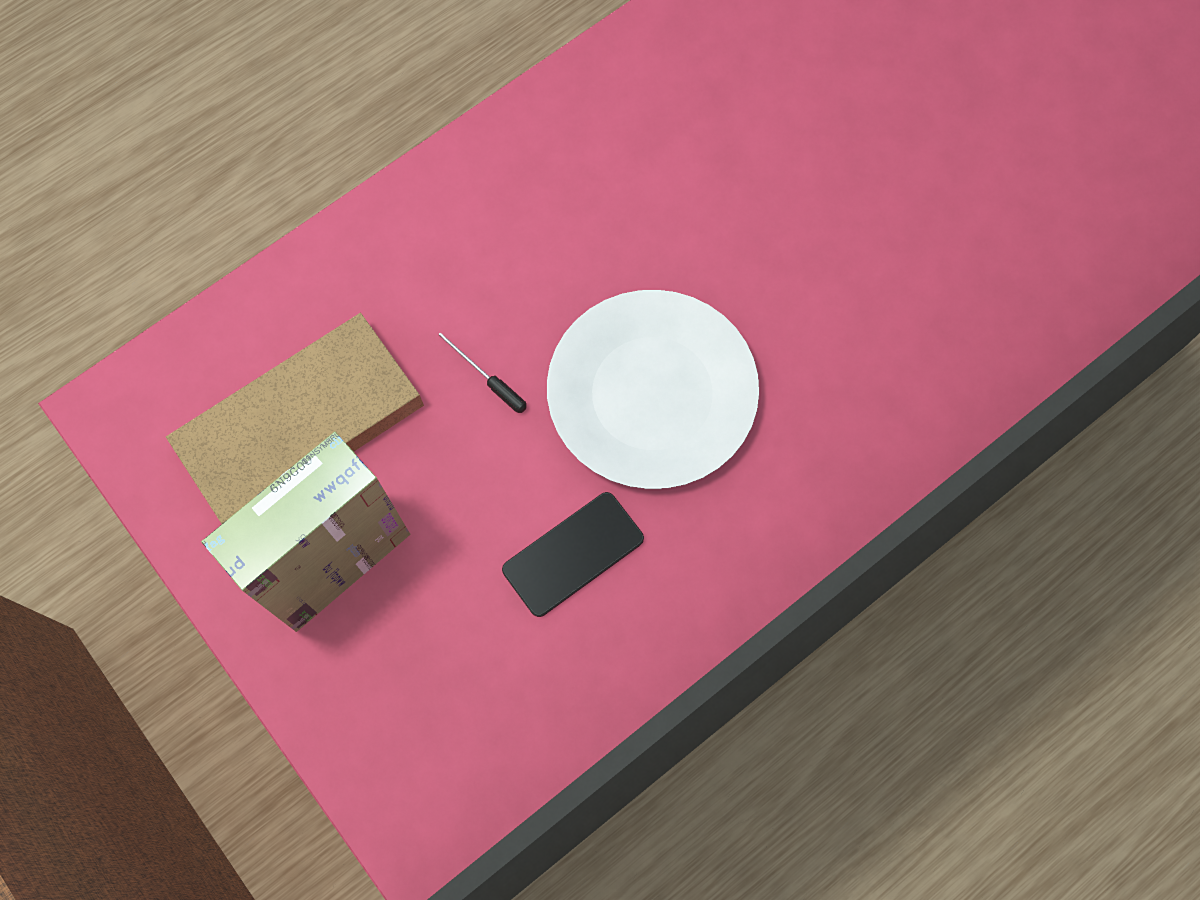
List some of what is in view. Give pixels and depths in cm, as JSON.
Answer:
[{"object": "box", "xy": [309, 534], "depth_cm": 125.3}, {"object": "phone", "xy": [572, 554], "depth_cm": 146.1}]

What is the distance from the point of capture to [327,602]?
1446 millimetres

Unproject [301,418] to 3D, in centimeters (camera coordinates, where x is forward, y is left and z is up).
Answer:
(148.3, 33.3, 3.5)

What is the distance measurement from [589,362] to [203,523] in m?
0.47

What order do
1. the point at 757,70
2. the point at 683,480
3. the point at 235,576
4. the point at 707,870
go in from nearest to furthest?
the point at 235,576
the point at 683,480
the point at 757,70
the point at 707,870

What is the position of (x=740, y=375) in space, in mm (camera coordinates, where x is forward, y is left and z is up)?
(1514, -160, 85)

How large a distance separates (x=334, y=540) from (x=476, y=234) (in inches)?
18.06

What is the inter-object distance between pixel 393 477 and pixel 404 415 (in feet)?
0.24

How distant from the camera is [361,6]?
2.47m

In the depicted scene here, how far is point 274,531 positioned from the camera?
1253 mm

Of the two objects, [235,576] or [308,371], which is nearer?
[235,576]

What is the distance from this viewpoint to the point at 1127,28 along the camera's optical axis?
1.67 metres

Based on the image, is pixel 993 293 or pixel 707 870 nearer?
pixel 993 293

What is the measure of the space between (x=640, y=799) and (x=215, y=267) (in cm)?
115.4

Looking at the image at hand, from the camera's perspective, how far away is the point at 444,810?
138.8 centimetres

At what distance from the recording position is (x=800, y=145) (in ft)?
5.33

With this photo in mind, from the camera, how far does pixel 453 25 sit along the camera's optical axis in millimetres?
2454

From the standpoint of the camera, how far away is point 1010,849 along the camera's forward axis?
1998 mm
